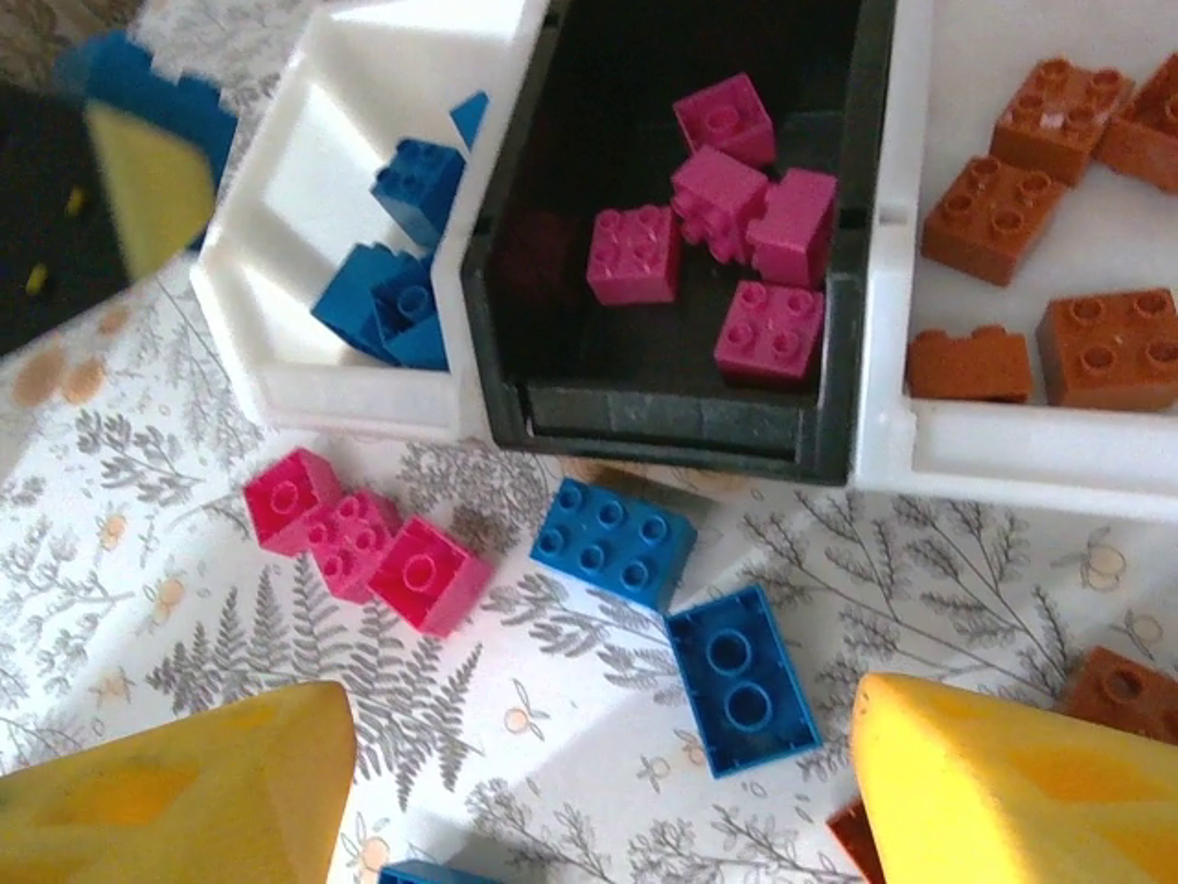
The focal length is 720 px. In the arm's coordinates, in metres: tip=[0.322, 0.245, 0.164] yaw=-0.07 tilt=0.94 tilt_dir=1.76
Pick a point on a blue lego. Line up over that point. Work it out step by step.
Blue lego: at (755, 719)
Going straight down, the gripper lands at: (752, 752)
Offset right in the image ≈ 0.001 m
Offset up in the image ≈ 0.008 m
Image right, in the arm's axes = (cos(yaw), sin(yaw)) = (cos(-0.07), sin(-0.07)) = (0.998, -0.070)
Image up, in the arm's axes = (-sin(yaw), cos(yaw)) = (0.070, 0.998)
Move = offset right · image right + offset up · image up = 0.001 · (0.998, -0.070) + 0.008 · (0.070, 0.998) = (0.002, 0.008) m
New position = tip + move = (0.322, 0.245) + (0.002, 0.008) = (0.324, 0.253) m
Distance to move = √(0.002² + 0.008²) = 0.008 m
Lined up to begin with (within 0.02 m)? 0.008 < 0.02, so yes
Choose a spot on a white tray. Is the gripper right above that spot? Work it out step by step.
White tray: at (1027, 455)
Going straight down, the gripper lands at: (752, 752)
Offset right in the image ≈ 0.083 m
Offset up in the image ≈ 0.068 m
Image right, in the arm's axes = (cos(yaw), sin(yaw)) = (cos(-0.07), sin(-0.07)) = (0.998, -0.070)
Image up, in the arm's axes = (-sin(yaw), cos(yaw)) = (0.070, 0.998)
Move = offset right · image right + offset up · image up = 0.083 · (0.998, -0.070) + 0.068 · (0.070, 0.998) = (0.088, 0.062) m
New position = tip + move = (0.322, 0.245) + (0.088, 0.062) = (0.410, 0.307) m
Distance to move = √(0.088² + 0.062²) = 0.108 m
Lined up (within 0.02 m)? 0.108 ≥ 0.02, so no
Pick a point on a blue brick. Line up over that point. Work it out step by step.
Blue brick: at (602, 538)
Going straight down, the gripper lands at: (752, 752)
Offset right in the image ≈ -0.042 m
Offset up in the image ≈ 0.067 m
Image right, in the arm's axes = (cos(yaw), sin(yaw)) = (cos(-0.07), sin(-0.07)) = (0.998, -0.070)
Image up, in the arm's axes = (-sin(yaw), cos(yaw)) = (0.070, 0.998)
Move = offset right · image right + offset up · image up = -0.042 · (0.998, -0.070) + 0.067 · (0.070, 0.998) = (-0.037, 0.070) m
New position = tip + move = (0.322, 0.245) + (-0.037, 0.070) = (0.285, 0.315) m
Distance to move = √((-0.037)² + 0.070²) = 0.079 m
Lined up to begin with (within 0.02 m)? 0.079 ≥ 0.02, so no
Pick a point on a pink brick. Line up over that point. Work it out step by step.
Pink brick: at (635, 244)
Going straight down, the gripper lands at: (752, 752)
Offset right in the image ≈ -0.022 m
Offset up in the image ≈ 0.178 m
Image right, in the arm's axes = (cos(yaw), sin(yaw)) = (cos(-0.07), sin(-0.07)) = (0.998, -0.070)
Image up, in the arm's axes = (-sin(yaw), cos(yaw)) = (0.070, 0.998)
Move = offset right · image right + offset up · image up = -0.022 · (0.998, -0.070) + 0.178 · (0.070, 0.998) = (-0.009, 0.179) m
New position = tip + move = (0.322, 0.245) + (-0.009, 0.179) = (0.313, 0.424) m
Distance to move = √((-0.009)² + 0.179²) = 0.179 m
Lined up to begin with (within 0.02 m)? 0.179 ≥ 0.02, so no
